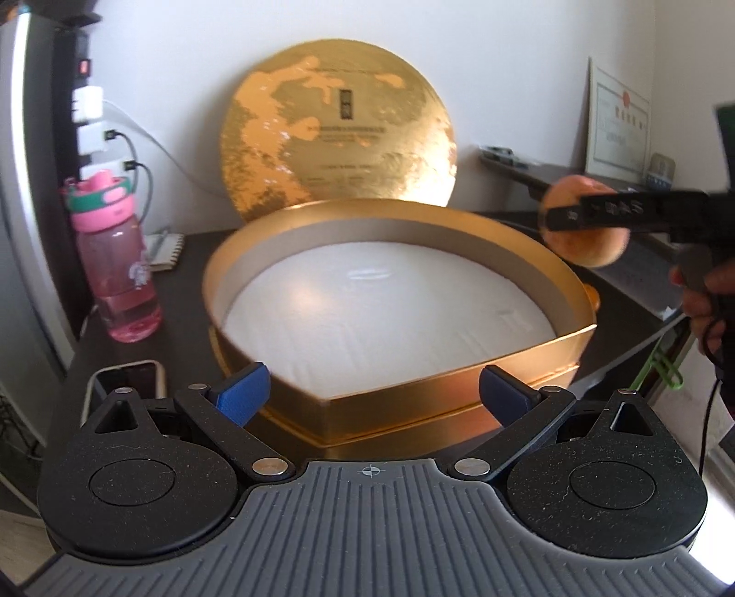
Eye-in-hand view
Along the viewing direction, how far away is point (182, 195)?
1. 34.7 cm
2. 70.2 cm
3. 99.9 cm
4. 49.4 cm
Answer:
4
how far is point (182, 195) from point (551, 164) in real life
1. 174.8 cm
2. 81.2 cm
Answer:
2
What's the camera's distance to point (386, 207)?
1. 258.1 cm
2. 47.1 cm
3. 146.4 cm
4. 83.1 cm
Answer:
2
What's the depth of point (517, 83) in this frame?
1. 60.0 cm
2. 269.0 cm
3. 163.1 cm
4. 98.9 cm
Answer:
1
